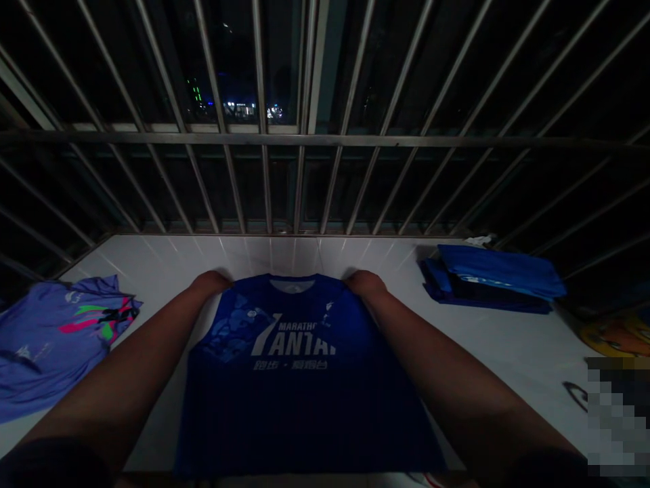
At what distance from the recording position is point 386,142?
1.822ft

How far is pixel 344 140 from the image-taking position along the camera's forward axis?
0.54 metres

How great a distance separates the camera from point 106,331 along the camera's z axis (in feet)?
1.31

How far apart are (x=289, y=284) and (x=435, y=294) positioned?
1.301ft

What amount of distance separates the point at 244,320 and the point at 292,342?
0.425 feet

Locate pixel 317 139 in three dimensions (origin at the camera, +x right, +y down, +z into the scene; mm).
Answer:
(-23, -348, 518)

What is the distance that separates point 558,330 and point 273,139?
3.513 feet

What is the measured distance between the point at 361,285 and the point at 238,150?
0.58m

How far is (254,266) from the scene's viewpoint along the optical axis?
96.5cm

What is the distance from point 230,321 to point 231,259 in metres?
0.49

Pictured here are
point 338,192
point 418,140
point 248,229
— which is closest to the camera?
point 418,140

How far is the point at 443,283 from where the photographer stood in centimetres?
64.4

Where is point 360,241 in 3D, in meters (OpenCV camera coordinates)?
(0.134, -0.014, 0.908)

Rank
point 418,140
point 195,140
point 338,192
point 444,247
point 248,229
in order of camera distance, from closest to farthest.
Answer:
1. point 195,140
2. point 418,140
3. point 444,247
4. point 248,229
5. point 338,192

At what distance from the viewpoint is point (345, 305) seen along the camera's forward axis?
581 mm

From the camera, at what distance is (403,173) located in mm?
657

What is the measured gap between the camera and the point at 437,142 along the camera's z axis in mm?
584

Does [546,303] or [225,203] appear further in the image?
[225,203]

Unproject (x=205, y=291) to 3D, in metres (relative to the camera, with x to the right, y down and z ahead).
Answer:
(-0.264, 0.140, 0.428)

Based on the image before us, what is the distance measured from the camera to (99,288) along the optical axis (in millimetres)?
481

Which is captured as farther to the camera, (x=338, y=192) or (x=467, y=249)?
(x=338, y=192)

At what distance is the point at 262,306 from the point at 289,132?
607 mm

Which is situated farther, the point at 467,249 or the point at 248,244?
the point at 248,244
